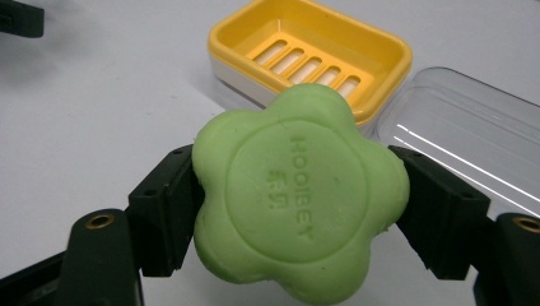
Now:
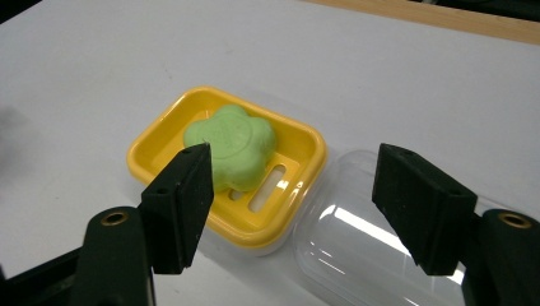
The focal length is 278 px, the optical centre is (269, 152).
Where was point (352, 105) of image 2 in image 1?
[419, 42]
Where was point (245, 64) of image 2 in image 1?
out of view
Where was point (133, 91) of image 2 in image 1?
out of view
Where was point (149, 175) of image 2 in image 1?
[235, 53]
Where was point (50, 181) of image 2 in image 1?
[110, 64]
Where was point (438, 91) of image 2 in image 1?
[505, 42]
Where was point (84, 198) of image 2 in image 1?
[147, 82]
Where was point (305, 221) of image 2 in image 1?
[376, 127]
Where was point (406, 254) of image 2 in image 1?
[476, 166]
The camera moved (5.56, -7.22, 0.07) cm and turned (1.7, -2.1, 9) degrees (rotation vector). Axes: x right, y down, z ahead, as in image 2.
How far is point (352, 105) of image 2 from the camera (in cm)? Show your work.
Match in image 1: (419, 42)
Lens distortion: small
Without the rotation = (419, 42) rotated by (-1.7, 2.1, -9) degrees = (412, 26)
Parallax in y = 26 - 105 = -79 px
Pixels from centre = 26 - 152 = -126 px
Depth = (focal length * move down - pixels from centre * move ahead) / parallax = (278 * (-7.22) - (-126) * 0.07) / (-79) = (-2007.16 - (-8.82)) / (-79) = -1998.34 / (-79) = 25.3 cm
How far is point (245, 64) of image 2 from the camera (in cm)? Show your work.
Match in image 1: out of view, so can't triangulate
Estimated depth: about 30.0 cm
